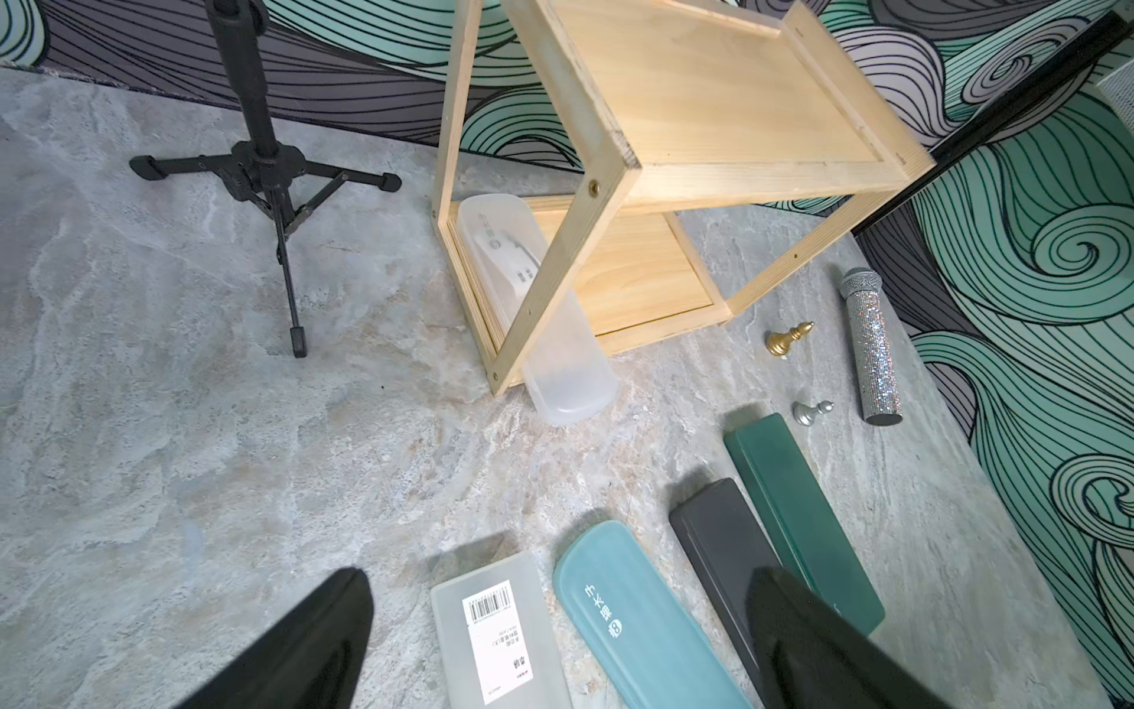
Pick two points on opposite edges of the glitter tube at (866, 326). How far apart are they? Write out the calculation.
Actual span ≈ 22.2 cm
Edges: (857, 268), (882, 425)
Span in pixels = √((882 − 857)² + (425 − 268)²) = 159 px
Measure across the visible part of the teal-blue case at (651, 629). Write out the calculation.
Actual span ≈ 7.6 cm
Edges: (600, 664), (684, 609)
Span in pixels = √((684 − 600)² + (664 − 609)²) = 100 px
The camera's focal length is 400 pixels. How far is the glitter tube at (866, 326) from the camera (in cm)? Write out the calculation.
Depth = focal length × actual span ÷ span in pixels = 400 × 22.2 ÷ 159 = 55.8 cm
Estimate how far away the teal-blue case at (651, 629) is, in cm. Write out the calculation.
Depth = focal length × actual span ÷ span in pixels = 400 × 7.6 ÷ 100 = 30.4 cm
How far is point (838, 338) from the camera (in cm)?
57.1
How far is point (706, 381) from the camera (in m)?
0.442
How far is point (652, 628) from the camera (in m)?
0.296
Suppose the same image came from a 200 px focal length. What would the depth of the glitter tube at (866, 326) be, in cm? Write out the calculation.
Depth = focal length × actual span ÷ span in pixels = 200 × 22.2 ÷ 159 = 27.9 cm
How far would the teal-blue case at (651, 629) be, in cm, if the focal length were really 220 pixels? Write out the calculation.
Depth = focal length × actual span ÷ span in pixels = 220 × 7.6 ÷ 100 = 16.7 cm
